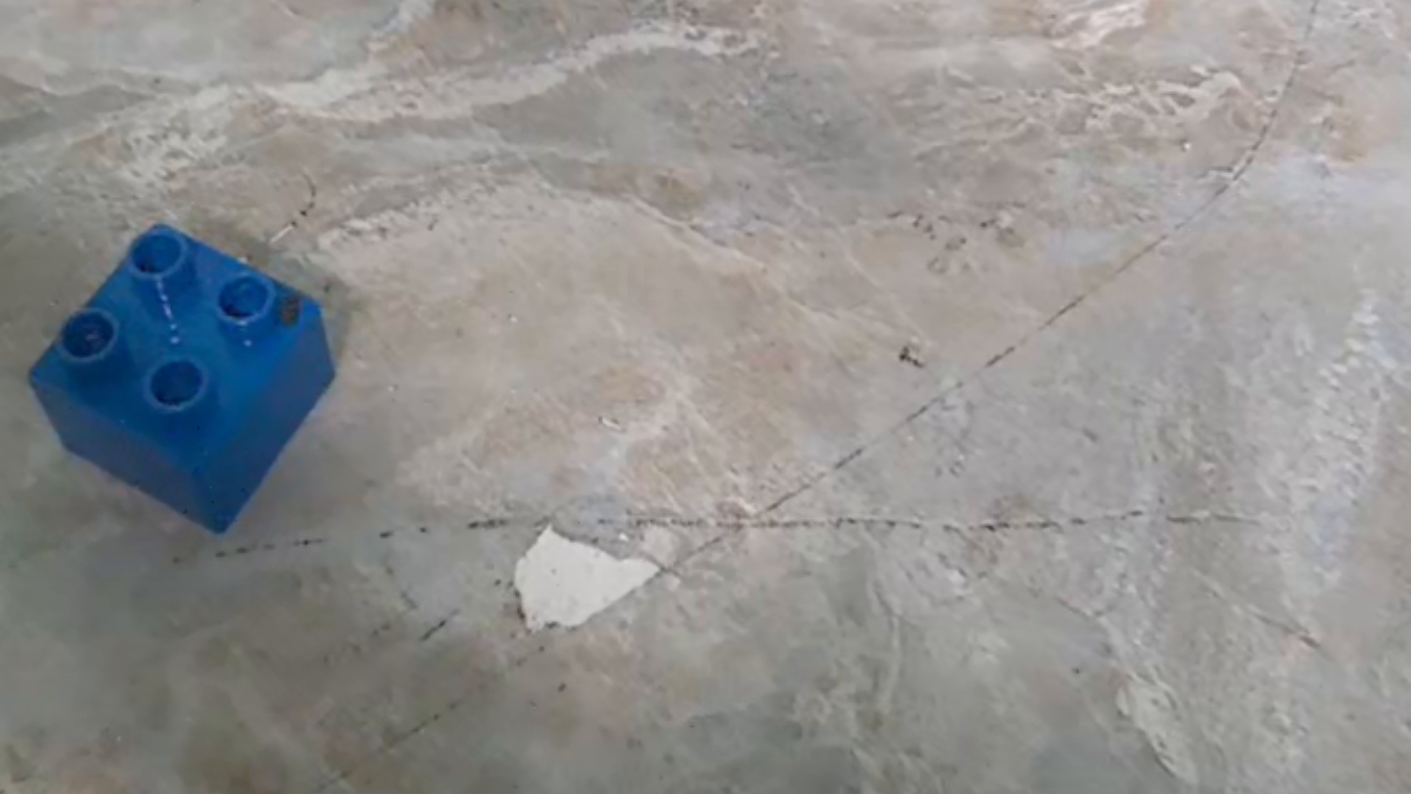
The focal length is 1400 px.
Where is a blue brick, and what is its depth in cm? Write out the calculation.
Pixel: (190, 368)
Edges: (77, 313), (294, 432)
Size in pixels = √((294 − 77)² + (432 − 313)²) = 247 px
Real size ≈ 3.7 cm
Distance = focal length × real size / size in pixels = 1400 × 3.7 / 247 = 21.0 cm
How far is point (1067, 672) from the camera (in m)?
0.21
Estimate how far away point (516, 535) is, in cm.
21.7
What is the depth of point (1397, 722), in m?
0.20
